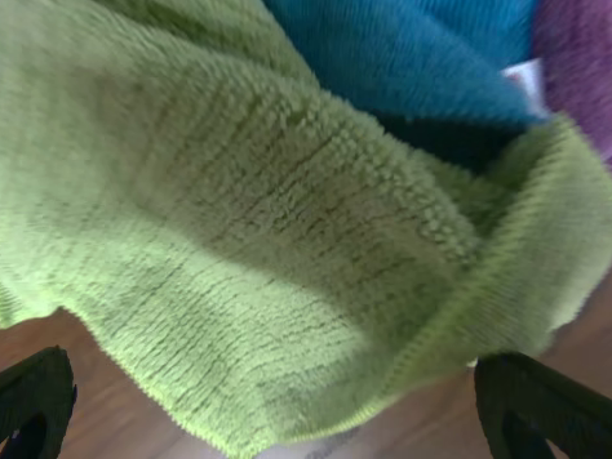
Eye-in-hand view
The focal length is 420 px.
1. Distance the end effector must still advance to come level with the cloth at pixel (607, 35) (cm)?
3.5 cm.
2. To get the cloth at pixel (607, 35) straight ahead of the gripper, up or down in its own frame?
Up.
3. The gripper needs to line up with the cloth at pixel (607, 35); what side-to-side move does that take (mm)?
80 mm right.
